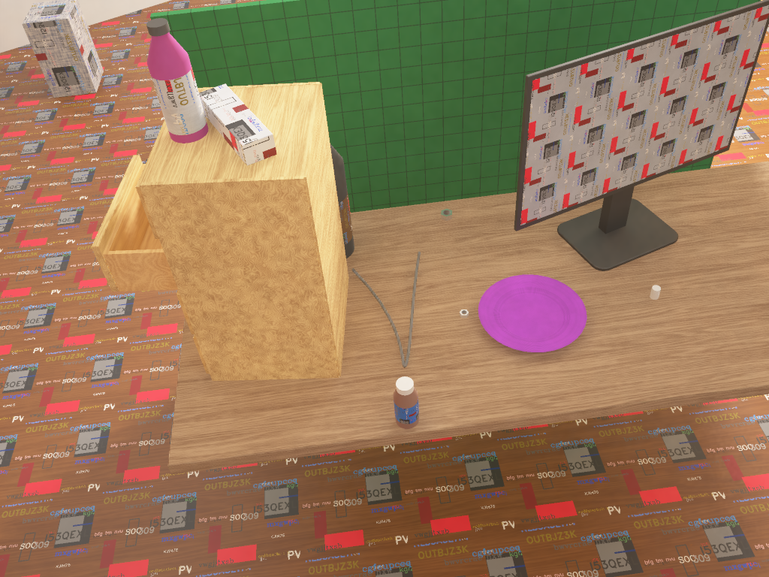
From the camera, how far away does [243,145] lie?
1.06 metres

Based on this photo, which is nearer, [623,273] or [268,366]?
[268,366]

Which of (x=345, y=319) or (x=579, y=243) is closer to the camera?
(x=345, y=319)

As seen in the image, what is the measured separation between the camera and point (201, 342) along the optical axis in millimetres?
1317

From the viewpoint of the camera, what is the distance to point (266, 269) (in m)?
1.19

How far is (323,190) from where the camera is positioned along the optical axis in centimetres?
122.9

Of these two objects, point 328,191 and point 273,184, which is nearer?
point 273,184

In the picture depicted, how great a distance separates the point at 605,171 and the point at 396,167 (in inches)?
25.55

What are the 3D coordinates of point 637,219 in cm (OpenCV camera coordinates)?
(56.6, -15.4, 163.0)

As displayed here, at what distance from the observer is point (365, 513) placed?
6.336ft

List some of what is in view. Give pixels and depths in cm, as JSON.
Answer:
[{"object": "monitor", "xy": [631, 129], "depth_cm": 141.0}]

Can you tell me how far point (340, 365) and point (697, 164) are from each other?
1278mm

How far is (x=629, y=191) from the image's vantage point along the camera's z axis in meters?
1.55

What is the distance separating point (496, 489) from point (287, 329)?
3.085 feet

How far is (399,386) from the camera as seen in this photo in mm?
1229

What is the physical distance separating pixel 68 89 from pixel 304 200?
303.1 centimetres

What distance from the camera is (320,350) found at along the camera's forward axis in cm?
132.6

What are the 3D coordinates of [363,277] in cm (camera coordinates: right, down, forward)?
(-4.6, -2.3, 157.1)
